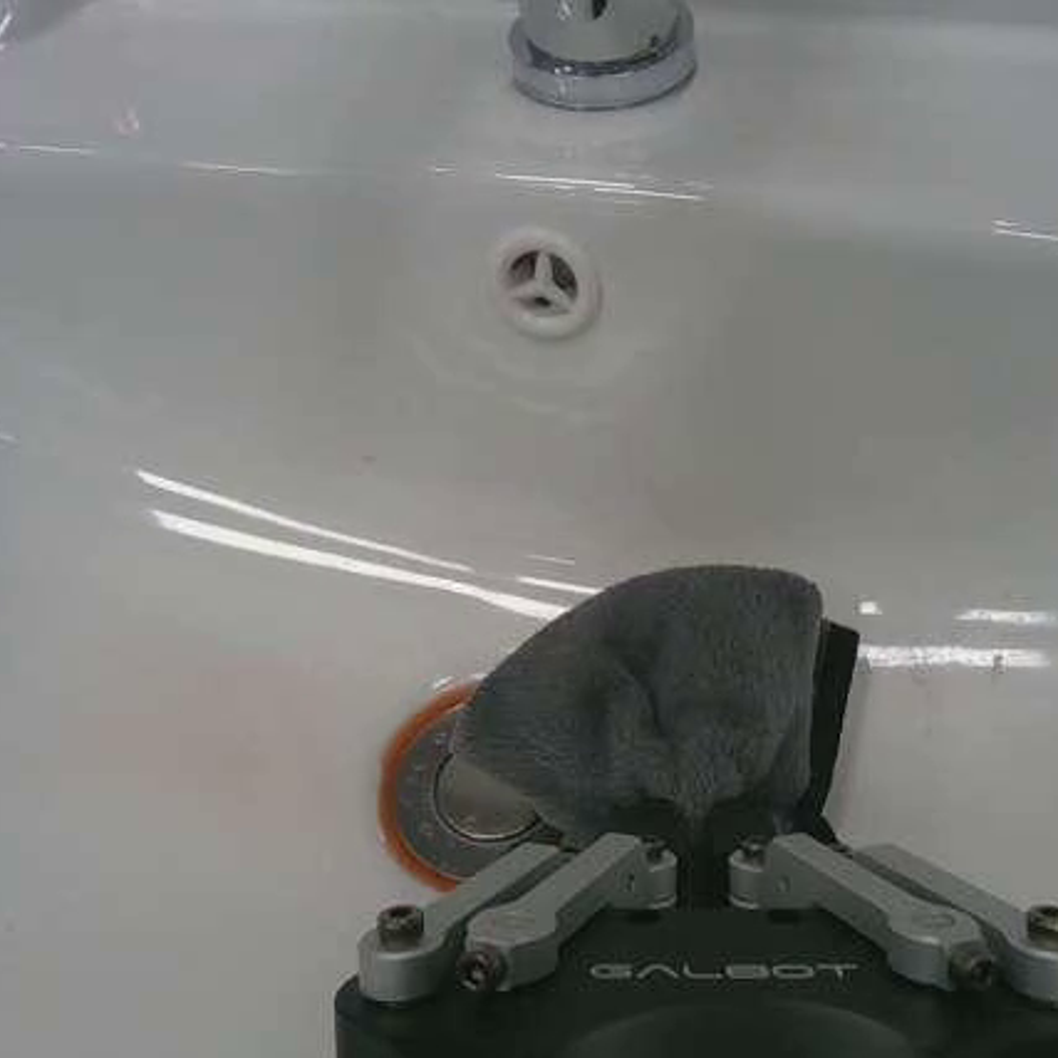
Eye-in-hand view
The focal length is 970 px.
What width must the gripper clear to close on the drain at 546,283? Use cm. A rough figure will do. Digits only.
3
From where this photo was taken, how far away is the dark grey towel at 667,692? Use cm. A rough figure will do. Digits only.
21
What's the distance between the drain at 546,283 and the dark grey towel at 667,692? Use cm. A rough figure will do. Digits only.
11
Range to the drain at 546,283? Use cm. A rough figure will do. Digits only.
24
